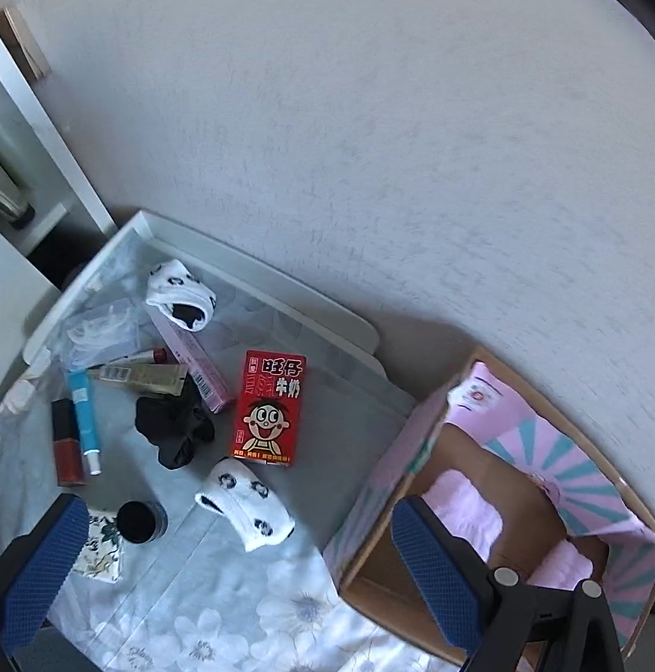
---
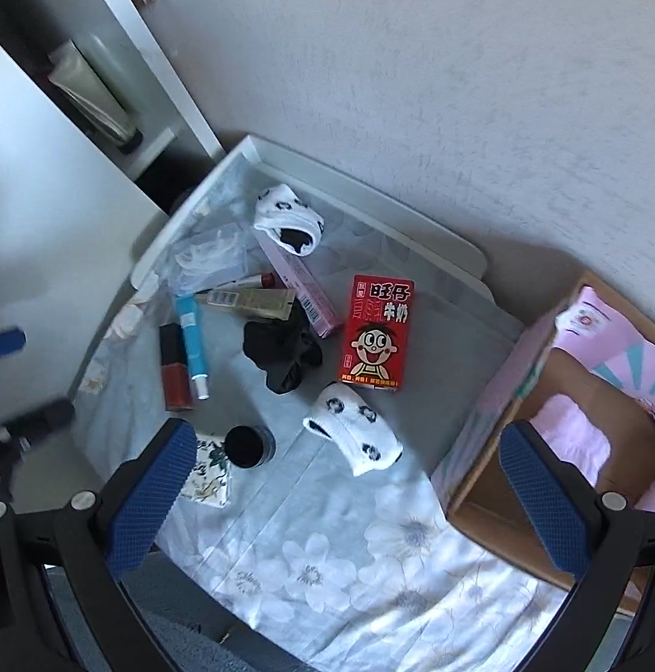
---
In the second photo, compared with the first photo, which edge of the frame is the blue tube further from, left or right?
left

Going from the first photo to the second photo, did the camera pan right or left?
left

